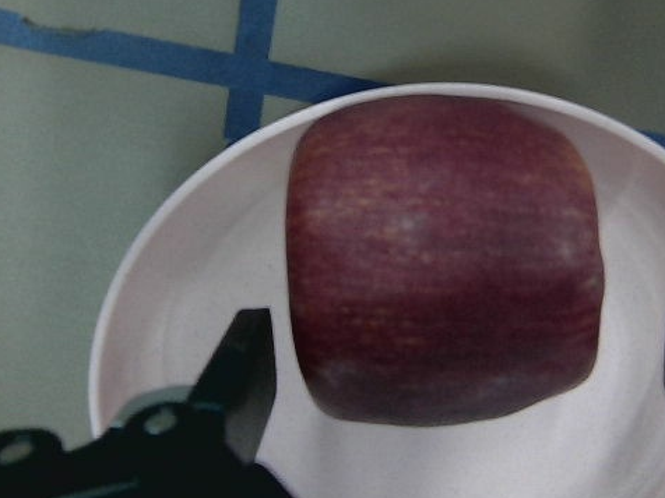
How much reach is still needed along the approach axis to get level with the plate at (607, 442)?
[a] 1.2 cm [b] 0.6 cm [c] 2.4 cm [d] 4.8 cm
d
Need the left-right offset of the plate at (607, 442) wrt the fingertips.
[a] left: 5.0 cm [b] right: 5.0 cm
b
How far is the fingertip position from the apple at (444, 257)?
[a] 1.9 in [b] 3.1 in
a
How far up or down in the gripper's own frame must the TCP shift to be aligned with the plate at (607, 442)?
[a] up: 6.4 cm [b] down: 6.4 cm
b
